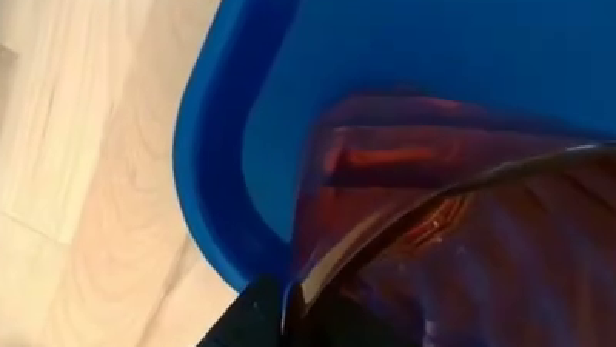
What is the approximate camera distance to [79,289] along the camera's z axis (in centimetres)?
22.1

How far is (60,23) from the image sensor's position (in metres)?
0.19

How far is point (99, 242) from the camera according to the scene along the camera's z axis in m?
0.21

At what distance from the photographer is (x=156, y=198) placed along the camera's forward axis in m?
0.20

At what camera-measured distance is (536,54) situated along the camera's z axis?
0.584 feet

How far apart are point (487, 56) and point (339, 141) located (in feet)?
0.19

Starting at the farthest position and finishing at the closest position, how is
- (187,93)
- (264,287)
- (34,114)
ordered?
1. (34,114)
2. (187,93)
3. (264,287)

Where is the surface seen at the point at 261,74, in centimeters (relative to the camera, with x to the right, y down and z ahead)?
(-1.8, -3.6, 18.4)

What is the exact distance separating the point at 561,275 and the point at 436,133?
5.6 centimetres

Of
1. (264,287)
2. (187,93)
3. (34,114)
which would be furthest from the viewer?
(34,114)

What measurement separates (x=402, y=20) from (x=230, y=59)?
6.0 cm

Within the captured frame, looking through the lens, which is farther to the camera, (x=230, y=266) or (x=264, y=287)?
(x=230, y=266)

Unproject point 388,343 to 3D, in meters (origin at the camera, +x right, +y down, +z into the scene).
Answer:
(0.011, 0.024, 0.070)

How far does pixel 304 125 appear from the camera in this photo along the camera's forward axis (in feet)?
0.62

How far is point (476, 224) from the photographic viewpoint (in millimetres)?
151

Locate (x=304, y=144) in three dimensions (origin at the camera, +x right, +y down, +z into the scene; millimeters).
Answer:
(-2, -11, 191)

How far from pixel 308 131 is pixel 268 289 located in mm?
106

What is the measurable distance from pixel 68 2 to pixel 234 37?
0.238 feet

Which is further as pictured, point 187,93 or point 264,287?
point 187,93

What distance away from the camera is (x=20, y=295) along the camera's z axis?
0.736ft

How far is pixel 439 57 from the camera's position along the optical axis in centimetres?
18.0

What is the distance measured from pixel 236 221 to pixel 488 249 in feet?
0.30

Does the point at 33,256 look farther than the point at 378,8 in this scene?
Yes
